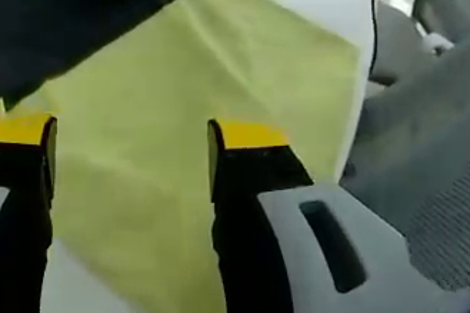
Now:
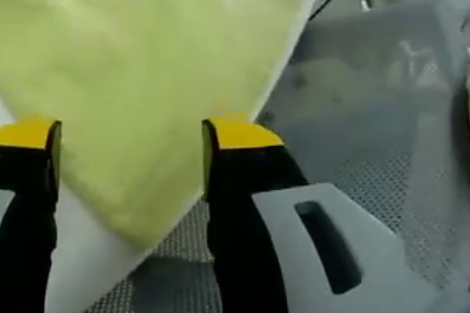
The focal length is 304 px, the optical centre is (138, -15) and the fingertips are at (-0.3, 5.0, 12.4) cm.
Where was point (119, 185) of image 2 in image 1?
[167, 292]
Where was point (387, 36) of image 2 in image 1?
[443, 91]
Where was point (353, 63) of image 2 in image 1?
[413, 130]
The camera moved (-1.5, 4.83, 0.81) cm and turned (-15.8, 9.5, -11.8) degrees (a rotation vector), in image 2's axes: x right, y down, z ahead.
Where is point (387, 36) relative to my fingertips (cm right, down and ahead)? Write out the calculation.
Same point in image 1: (443, 91)
Lens distortion: too large to triangulate
Depth ≈ 22.0 cm
Right of the camera ≈ 24.4 cm
Down from the camera ≈ 5.0 cm
Offset = (right, down, depth) - fingertips = (24.4, 5.0, 22.0) - (-0.3, 5.0, 12.4) = (24.7, 0.0, 9.6) cm
If I closed now, would that point be between the fingertips? no
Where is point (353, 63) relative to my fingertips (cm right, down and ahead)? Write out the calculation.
Same point in image 1: (413, 130)
Lens distortion: too large to triangulate
Depth ≈ 23.5 cm
Right of the camera ≈ 21.0 cm
Down from the camera ≈ 7.7 cm
Offset = (right, down, depth) - fingertips = (21.0, 7.7, 23.5) - (-0.3, 5.0, 12.4) = (21.3, 2.7, 11.1) cm
If I closed now, would that point be between the fingertips? no
